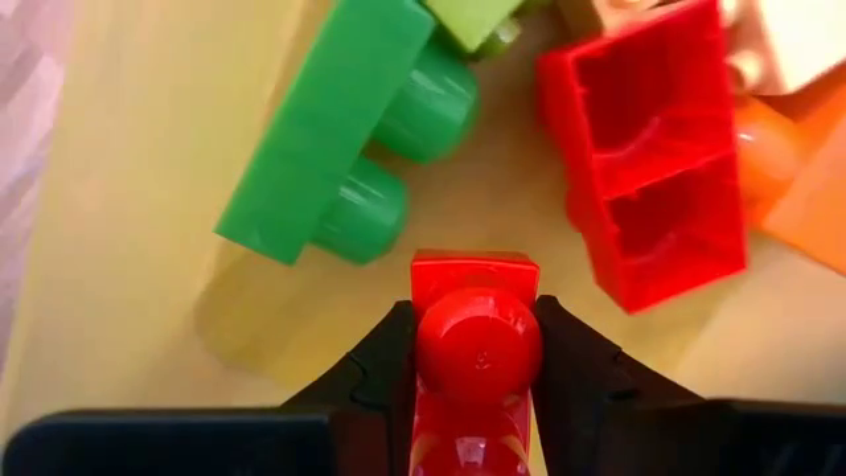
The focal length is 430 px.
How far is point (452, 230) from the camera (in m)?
0.133
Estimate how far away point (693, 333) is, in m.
0.157
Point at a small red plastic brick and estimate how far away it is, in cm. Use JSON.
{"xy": [636, 97], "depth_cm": 10.1}
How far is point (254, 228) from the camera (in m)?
0.096
